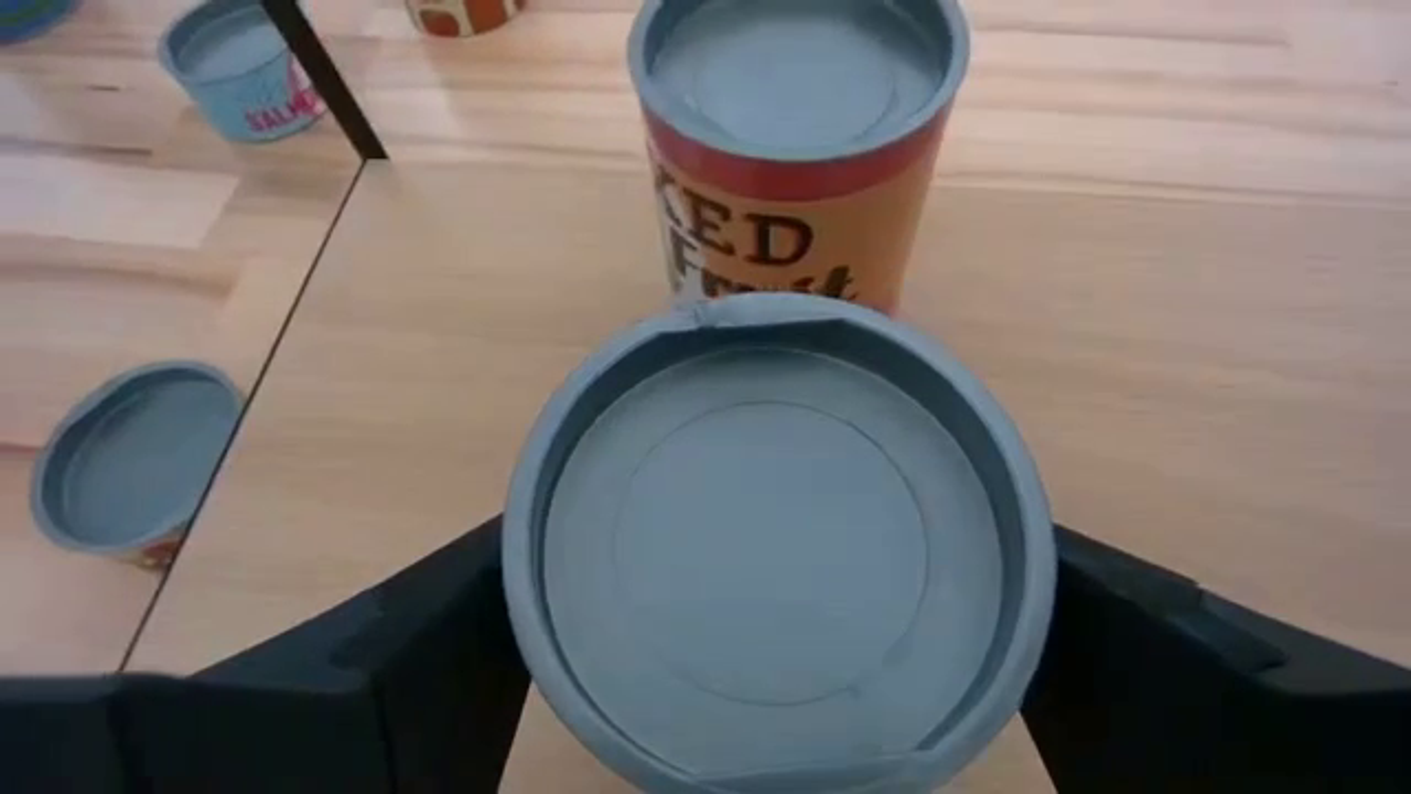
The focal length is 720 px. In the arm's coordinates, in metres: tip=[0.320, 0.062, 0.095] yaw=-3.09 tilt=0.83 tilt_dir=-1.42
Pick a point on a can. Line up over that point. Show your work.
Can: pixel (781, 563)
Spot straight below the gripper: (769, 523)
Offset right in the image ≈ 0.001 m
Offset up in the image ≈ -0.011 m
Image right, in the arm's axes = (cos(yaw), sin(yaw)) = (cos(-3.09), sin(-3.09)) = (-0.999, -0.052)
Image up, in the arm's axes = (-sin(yaw), cos(yaw)) = (0.052, -0.999)
Move = offset right × image right + offset up × image up = 0.001 × (-0.999, -0.052) + (-0.011) × (0.052, -0.999) = (-0.002, 0.011) m
Target = tip + move = (0.320, 0.062) + (-0.002, 0.011) = (0.318, 0.073) m
Length of the move = √((-0.002)² + 0.011²) = 0.011 m
Lined up already (within 0.02 m)? 0.011 < 0.02, so yes
